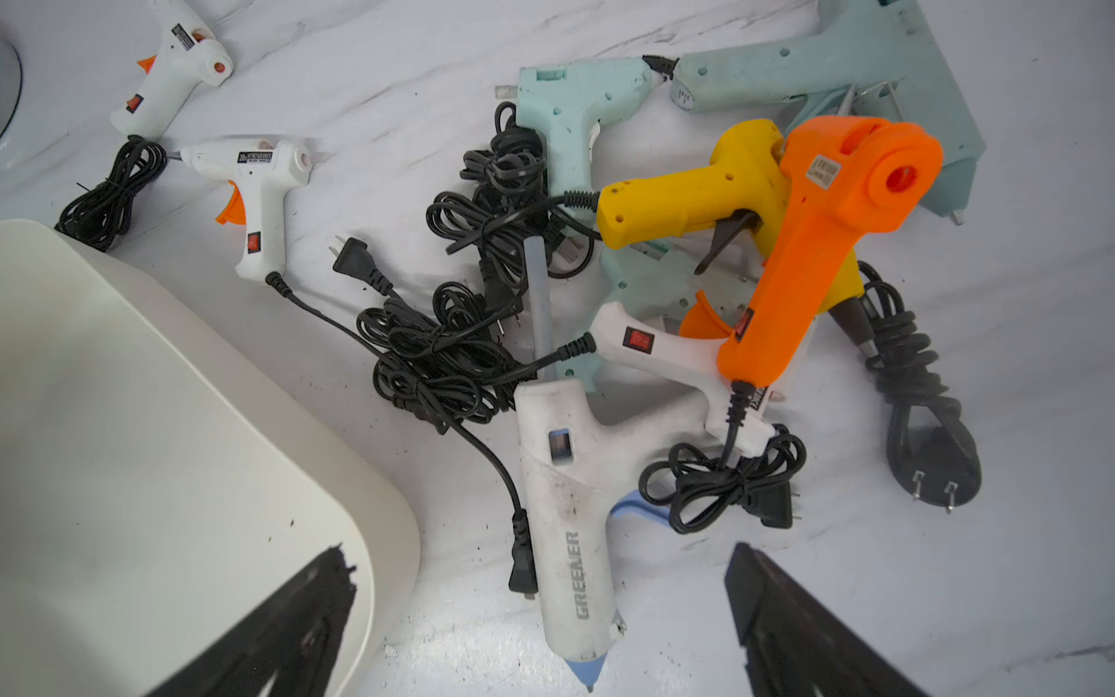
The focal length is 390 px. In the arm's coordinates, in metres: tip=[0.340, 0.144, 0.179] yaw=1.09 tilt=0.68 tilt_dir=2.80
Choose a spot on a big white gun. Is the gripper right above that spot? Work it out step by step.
Big white gun: at (567, 524)
Going straight down, the gripper lands at: (569, 500)
Offset right in the image ≈ -0.002 m
Offset up in the image ≈ -0.011 m
Image right, in the arm's axes = (cos(yaw), sin(yaw)) = (cos(1.09), sin(1.09)) = (0.462, 0.887)
Image up, in the arm's axes = (-sin(yaw), cos(yaw)) = (-0.887, 0.462)
Move = offset right × image right + offset up × image up = -0.002 × (0.462, 0.887) + (-0.011) × (-0.887, 0.462) = (0.009, -0.007) m
New position = tip + move = (0.340, 0.144) + (0.009, -0.007) = (0.349, 0.137) m
Distance to move = √(0.009² + (-0.007)²) = 0.011 m
Lined up (within 0.02 m)? 0.011 < 0.02, so yes
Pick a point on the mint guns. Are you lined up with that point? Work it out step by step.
Mint guns: at (574, 115)
Going straight down, the gripper lands at: (569, 500)
Offset right in the image ≈ 0.003 m
Offset up in the image ≈ 0.221 m
Image right, in the arm's axes = (cos(yaw), sin(yaw)) = (cos(1.09), sin(1.09)) = (0.462, 0.887)
Image up, in the arm's axes = (-sin(yaw), cos(yaw)) = (-0.887, 0.462)
Move = offset right × image right + offset up × image up = 0.003 × (0.462, 0.887) + 0.221 × (-0.887, 0.462) = (-0.195, 0.105) m
New position = tip + move = (0.340, 0.144) + (-0.195, 0.105) = (0.145, 0.249) m
Distance to move = √((-0.195)² + 0.105²) = 0.221 m
Lined up (within 0.02 m)? 0.221 ≥ 0.02, so no
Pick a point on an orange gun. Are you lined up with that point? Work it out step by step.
Orange gun: at (802, 241)
Going straight down, the gripper lands at: (569, 500)
Offset right in the image ≈ 0.101 m
Offset up in the image ≈ 0.107 m
Image right, in the arm's axes = (cos(yaw), sin(yaw)) = (cos(1.09), sin(1.09)) = (0.462, 0.887)
Image up, in the arm's axes = (-sin(yaw), cos(yaw)) = (-0.887, 0.462)
Move = offset right × image right + offset up × image up = 0.101 × (0.462, 0.887) + 0.107 × (-0.887, 0.462) = (-0.048, 0.139) m
New position = tip + move = (0.340, 0.144) + (-0.048, 0.139) = (0.292, 0.283) m
Distance to move = √((-0.048)² + 0.139²) = 0.147 m
Lined up (within 0.02 m)? 0.147 ≥ 0.02, so no
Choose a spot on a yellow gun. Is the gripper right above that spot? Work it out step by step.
Yellow gun: at (681, 205)
Going straight down, the gripper lands at: (569, 500)
Offset right in the image ≈ 0.062 m
Offset up in the image ≈ 0.147 m
Image right, in the arm's axes = (cos(yaw), sin(yaw)) = (cos(1.09), sin(1.09)) = (0.462, 0.887)
Image up, in the arm's axes = (-sin(yaw), cos(yaw)) = (-0.887, 0.462)
Move = offset right × image right + offset up × image up = 0.062 × (0.462, 0.887) + 0.147 × (-0.887, 0.462) = (-0.102, 0.123) m
New position = tip + move = (0.340, 0.144) + (-0.102, 0.123) = (0.238, 0.267) m
Distance to move = √((-0.102)² + 0.123²) = 0.160 m
Lined up (within 0.02 m)? 0.160 ≥ 0.02, so no
